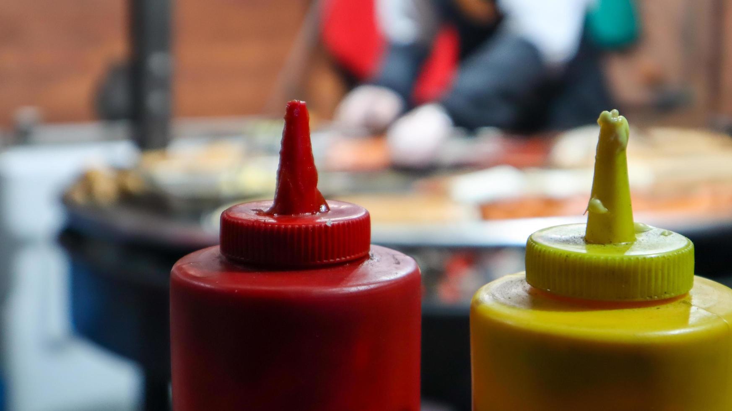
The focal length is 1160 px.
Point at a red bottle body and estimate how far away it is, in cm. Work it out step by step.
Pixel: (296, 335)
Edge pixels: (172, 335), (419, 335)
Span in pixels = 419 - 172 = 247 px
Physical span ≈ 6.0 cm
Distance from the camera = focal length * physical span / span in pixels = 1160 * 6.0 / 247 = 28.2 cm
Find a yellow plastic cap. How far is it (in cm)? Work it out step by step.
Pixel: (610, 240)
Edge pixels: (601, 114), (616, 300)
Span in pixels = sqrt((616 - 601)^2 + (300 - 114)^2) = 187 px
Physical span ≈ 4.5 cm
Distance from the camera = focal length * physical span / span in pixels = 1160 * 4.5 / 187 = 27.9 cm
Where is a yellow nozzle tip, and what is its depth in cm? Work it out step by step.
Pixel: (611, 185)
Edge pixels: (608, 243), (613, 110)
Span in pixels = sqrt((613 - 608)^2 + (243 - 110)^2) = 133 px
Physical span ≈ 3.3 cm
Distance from the camera = focal length * physical span / span in pixels = 1160 * 3.3 / 133 = 28.8 cm
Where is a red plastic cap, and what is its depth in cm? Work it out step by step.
Pixel: (295, 213)
Edge pixels: (288, 266), (304, 102)
Span in pixels = sqrt((304 - 288)^2 + (266 - 102)^2) = 165 px
Physical span ≈ 4.2 cm
Distance from the camera = focal length * physical span / span in pixels = 1160 * 4.2 / 165 = 29.5 cm
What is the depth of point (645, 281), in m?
0.274
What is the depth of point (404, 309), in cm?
29.0
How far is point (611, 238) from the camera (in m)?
0.286
